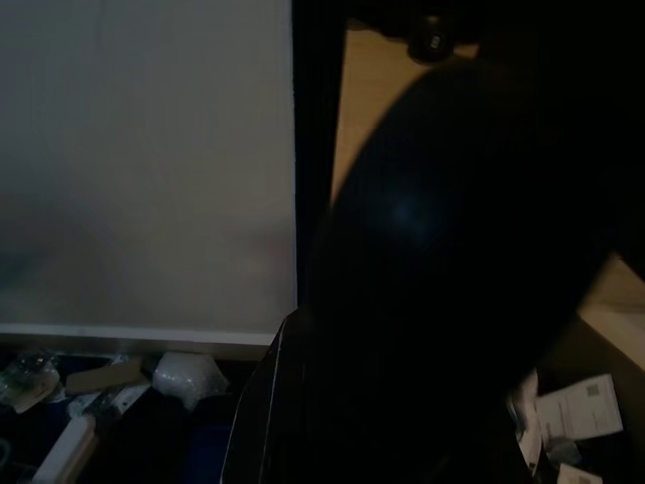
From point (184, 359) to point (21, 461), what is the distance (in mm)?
244

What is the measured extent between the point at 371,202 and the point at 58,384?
0.718 m

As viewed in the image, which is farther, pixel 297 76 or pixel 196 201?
pixel 196 201

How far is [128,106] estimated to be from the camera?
324 mm

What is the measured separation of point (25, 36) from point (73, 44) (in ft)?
0.101

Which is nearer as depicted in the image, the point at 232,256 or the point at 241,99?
the point at 241,99

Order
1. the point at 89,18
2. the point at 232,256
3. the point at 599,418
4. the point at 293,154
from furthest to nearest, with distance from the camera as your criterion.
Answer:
the point at 599,418
the point at 232,256
the point at 293,154
the point at 89,18

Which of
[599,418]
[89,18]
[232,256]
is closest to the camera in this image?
[89,18]

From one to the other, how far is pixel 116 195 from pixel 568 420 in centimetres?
65.4

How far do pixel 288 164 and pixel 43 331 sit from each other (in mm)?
498

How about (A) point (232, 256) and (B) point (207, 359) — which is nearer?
(A) point (232, 256)

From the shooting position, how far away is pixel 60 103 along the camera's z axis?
32.3 cm

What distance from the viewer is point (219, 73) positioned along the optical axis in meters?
0.303

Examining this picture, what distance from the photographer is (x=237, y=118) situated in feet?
1.090

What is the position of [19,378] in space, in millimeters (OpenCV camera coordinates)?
(-434, 203, 594)

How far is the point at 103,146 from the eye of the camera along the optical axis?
35.5 centimetres

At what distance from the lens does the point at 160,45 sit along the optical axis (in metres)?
0.286

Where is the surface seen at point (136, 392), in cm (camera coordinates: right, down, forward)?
(-27.7, 23.4, 61.9)

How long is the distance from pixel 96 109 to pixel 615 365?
0.697 m

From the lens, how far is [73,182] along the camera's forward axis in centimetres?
38.7

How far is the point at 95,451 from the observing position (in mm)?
536

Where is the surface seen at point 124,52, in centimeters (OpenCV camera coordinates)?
(-13.9, -13.3, 29.0)

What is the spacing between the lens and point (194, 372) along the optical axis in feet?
2.006
